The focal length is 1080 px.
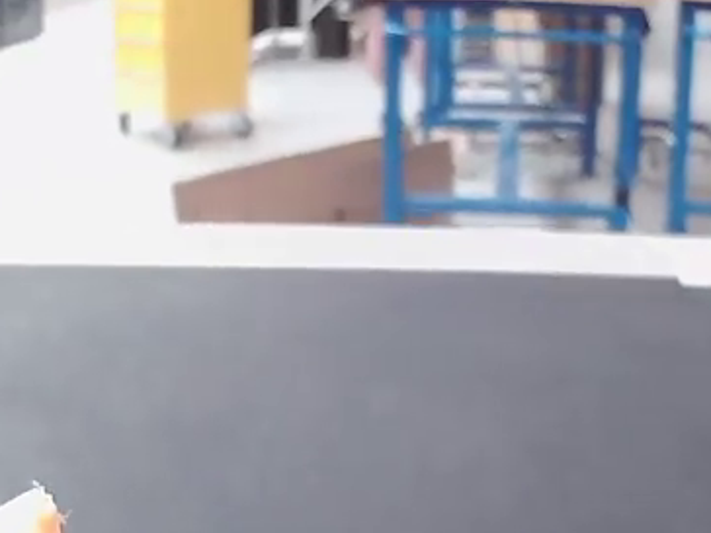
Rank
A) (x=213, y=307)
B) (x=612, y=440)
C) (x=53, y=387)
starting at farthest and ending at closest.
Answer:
(x=213, y=307), (x=53, y=387), (x=612, y=440)

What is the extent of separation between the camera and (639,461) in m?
0.644

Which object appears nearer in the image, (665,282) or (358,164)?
(665,282)

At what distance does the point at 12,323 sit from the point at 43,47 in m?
7.861

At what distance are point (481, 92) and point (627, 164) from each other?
245.5cm

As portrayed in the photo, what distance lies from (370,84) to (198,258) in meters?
6.076

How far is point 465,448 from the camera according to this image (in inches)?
26.40

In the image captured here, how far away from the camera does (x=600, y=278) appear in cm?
97.6

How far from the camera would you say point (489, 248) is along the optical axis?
42.43 inches

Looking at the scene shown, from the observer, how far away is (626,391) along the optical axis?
0.742 m

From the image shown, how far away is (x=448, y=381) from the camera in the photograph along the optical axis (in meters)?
0.767

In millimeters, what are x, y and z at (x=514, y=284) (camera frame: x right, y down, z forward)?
(142, 15, 960)

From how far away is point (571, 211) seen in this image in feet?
11.197

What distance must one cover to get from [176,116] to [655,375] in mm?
4853

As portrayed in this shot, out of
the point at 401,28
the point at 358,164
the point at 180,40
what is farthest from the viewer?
the point at 180,40

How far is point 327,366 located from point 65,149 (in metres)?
4.915

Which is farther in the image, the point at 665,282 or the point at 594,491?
the point at 665,282

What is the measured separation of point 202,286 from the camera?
973 millimetres

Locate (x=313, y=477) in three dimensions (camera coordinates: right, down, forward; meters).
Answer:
(-0.026, 0.126, 0.636)

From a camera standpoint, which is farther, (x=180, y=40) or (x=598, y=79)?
(x=180, y=40)

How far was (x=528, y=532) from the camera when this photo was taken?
0.572 m

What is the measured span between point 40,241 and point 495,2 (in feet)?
6.412

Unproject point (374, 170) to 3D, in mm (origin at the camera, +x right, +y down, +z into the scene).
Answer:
(62, -333, 3732)
